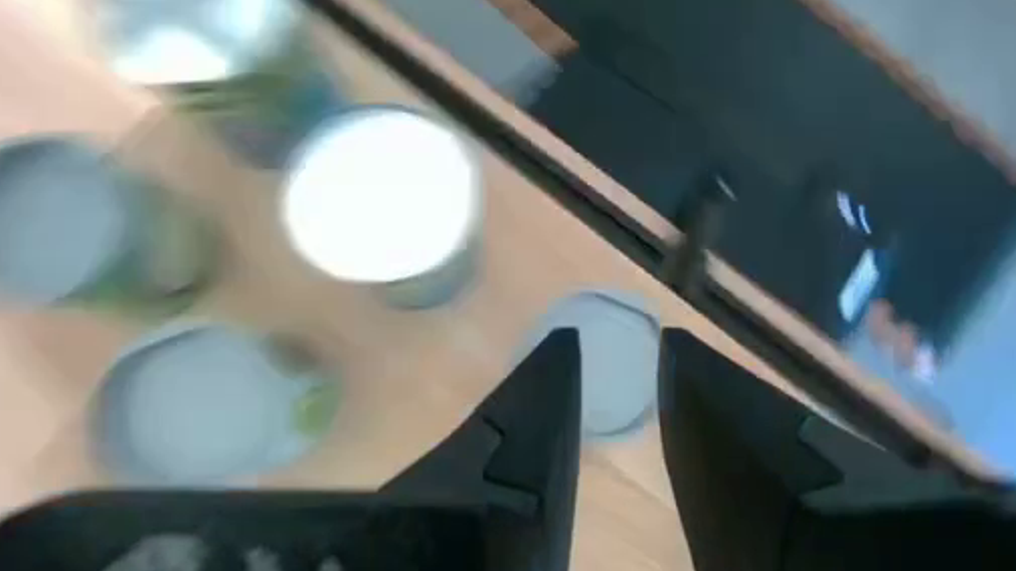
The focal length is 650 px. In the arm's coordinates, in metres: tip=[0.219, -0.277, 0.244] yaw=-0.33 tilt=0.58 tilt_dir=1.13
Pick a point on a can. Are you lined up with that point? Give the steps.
Can: at (598, 389)
Spot straight below the gripper: (532, 389)
Offset right in the image: about 0.022 m
Offset up in the image: about -0.001 m
Image right, in the arm's axes = (cos(yaw), sin(yaw)) = (cos(-0.33), sin(-0.33)) = (0.946, -0.324)
Image up, in the arm's axes = (-sin(yaw), cos(yaw)) = (0.324, 0.946)
Move = offset right * image right + offset up * image up = 0.022 * (0.946, -0.324) + (-0.001) * (0.324, 0.946) = (0.020, -0.008) m
New position = tip + move = (0.219, -0.277) + (0.020, -0.008) = (0.239, -0.285) m
Distance to move = sqrt(0.020^2 + (-0.008)^2) = 0.022 m
Lined up (within 0.02 m)? 0.022 >= 0.02, so no
